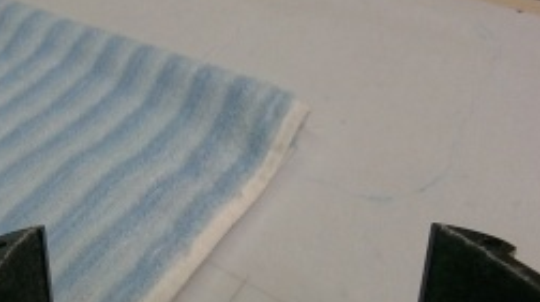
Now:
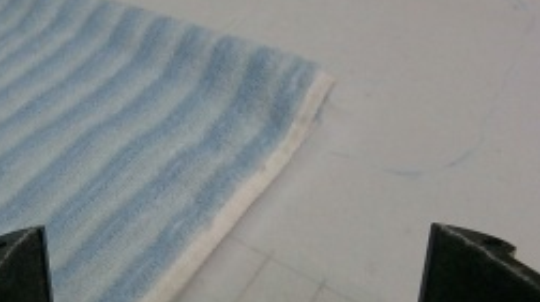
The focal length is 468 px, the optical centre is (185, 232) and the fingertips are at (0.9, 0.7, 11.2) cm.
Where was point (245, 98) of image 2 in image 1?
[223, 126]
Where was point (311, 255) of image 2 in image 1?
[286, 280]
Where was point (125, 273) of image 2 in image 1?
[105, 299]
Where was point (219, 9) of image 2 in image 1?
[198, 38]
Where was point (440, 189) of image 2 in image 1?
[410, 214]
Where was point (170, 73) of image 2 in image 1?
[151, 101]
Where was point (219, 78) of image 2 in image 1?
[199, 106]
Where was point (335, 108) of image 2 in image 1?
[310, 135]
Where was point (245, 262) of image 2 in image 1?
[222, 287]
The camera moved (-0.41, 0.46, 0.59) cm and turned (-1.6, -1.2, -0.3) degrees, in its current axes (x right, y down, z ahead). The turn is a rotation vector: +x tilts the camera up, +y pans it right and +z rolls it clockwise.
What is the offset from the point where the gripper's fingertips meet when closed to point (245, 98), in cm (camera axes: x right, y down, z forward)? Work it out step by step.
Same point in image 1: (223, 126)
Lens distortion: small
With the camera's turn undone = (223, 126) rotated by (1.6, 1.2, 0.3) degrees = (234, 112)
Parallax in y = 112 - 98 = 14 px
Pixels from centre = 112 - 232 = -120 px
Depth = (focal length * move down - pixels from centre * move ahead) / parallax = (468 * 0.46 - (-120) * 0.59) / 14 = (215.28 - (-70.8)) / 14 = 286.08 / 14 = 20.4 cm
Right of the camera = (x - centre x) * depth / focal length = (245 - 185) * 20.4 / 468 = 2.6 cm
Down from the camera = (y - centre y) * depth / focal length = (98 - 232) * 20.4 / 468 = -5.8 cm
From the fingertips = (right, down, depth) - fingertips = (2.6, -5.8, 20.4) - (0.9, 0.7, 11.2) = (1.7, -6.5, 9.2) cm
Between the fingers? no
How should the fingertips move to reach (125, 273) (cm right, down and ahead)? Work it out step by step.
Same point in image 1: (105, 299)
Lens distortion: small
With the camera's turn undone = (105, 299) rotated by (1.6, 1.2, 0.3) degrees = (115, 285)
Parallax in y = 285 - 273 = 12 px
Pixels from centre = 285 - 232 = 53 px
Depth = (focal length * move down - pixels from centre * move ahead) / parallax = (468 * 0.46 - 53 * 0.59) / 12 = (215.28 - 31.27) / 12 = 184.01 / 12 = 15.3 cm
Right of the camera = (x - centre x) * depth / focal length = (125 - 185) * 15.3 / 468 = -2.0 cm
Down from the camera = (y - centre y) * depth / focal length = (273 - 232) * 15.3 / 468 = 1.3 cm
From the fingertips = (right, down, depth) - fingertips = (-2.0, 1.3, 15.3) - (0.9, 0.7, 11.2) = (-2.9, 0.6, 4.1) cm
Between the fingers? no
